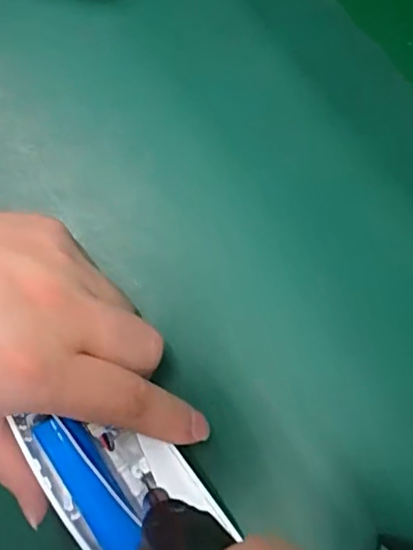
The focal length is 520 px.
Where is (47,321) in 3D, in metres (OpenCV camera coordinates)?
(-0.060, 0.017, 0.195)

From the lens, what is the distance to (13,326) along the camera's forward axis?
0.190 meters

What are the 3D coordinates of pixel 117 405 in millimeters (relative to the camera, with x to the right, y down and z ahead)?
(-34, 47, 205)

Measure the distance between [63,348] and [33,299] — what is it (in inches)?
0.82

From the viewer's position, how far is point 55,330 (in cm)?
19.6

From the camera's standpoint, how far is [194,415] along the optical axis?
239 millimetres

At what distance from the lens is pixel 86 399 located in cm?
20.1

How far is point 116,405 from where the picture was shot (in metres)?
0.205

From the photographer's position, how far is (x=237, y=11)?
0.314m

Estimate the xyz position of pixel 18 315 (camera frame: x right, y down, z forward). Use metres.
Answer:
(-0.070, 0.015, 0.191)

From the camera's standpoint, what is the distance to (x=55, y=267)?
204 millimetres

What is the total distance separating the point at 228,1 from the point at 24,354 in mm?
251

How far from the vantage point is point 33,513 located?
226 millimetres

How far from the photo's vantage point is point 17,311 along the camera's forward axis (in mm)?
192
